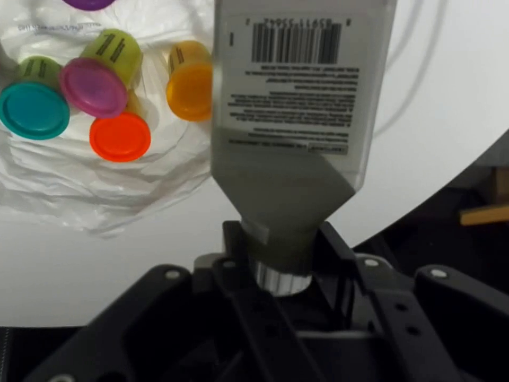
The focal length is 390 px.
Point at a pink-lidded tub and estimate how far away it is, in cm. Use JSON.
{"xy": [97, 85], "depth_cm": 28.4}
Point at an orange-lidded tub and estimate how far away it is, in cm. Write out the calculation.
Position in the image: (121, 137)
Edges: (99, 155), (144, 116)
Size in pixels = √((144 - 99)² + (155 - 116)²) = 60 px
Actual size ≈ 5.3 cm
Distance from the camera = focal length · actual size / size in pixels = 390 · 5.3 / 60 = 34.5 cm
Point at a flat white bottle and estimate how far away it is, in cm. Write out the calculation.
Position in the image: (290, 95)
Edges: (211, 132), (371, 139)
Size in pixels = √((371 - 211)² + (139 - 132)²) = 160 px
Actual size ≈ 5.4 cm
Distance from the camera = focal length · actual size / size in pixels = 390 · 5.4 / 160 = 13.2 cm
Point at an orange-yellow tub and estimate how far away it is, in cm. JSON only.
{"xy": [190, 79], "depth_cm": 29.9}
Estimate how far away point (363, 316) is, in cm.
10.6
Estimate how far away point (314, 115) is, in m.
0.128
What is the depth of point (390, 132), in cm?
46.7
